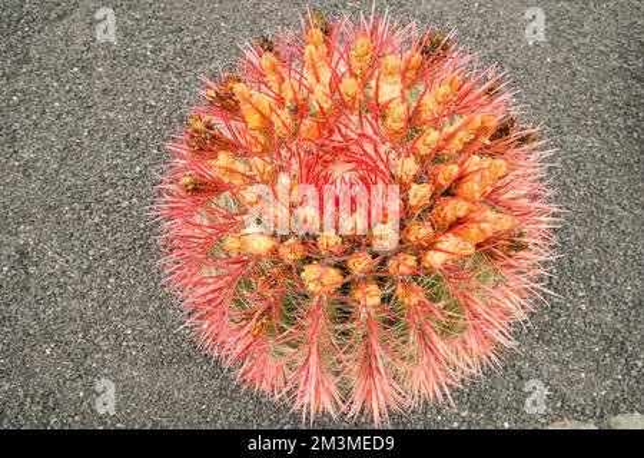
- estimated 3D distance, the cactus crown located at <342, 278> to the yellow flower bud located at <321, 279> (centimeters): 3.9
- line length the orange flower bud located at <447, 251> to the point at <332, 125> (centimeters): 15.6
- the yellow flower bud located at <321, 279> depth value (centimeters): 72.2
- the cactus crown distance to camera (centimeters): 75.6
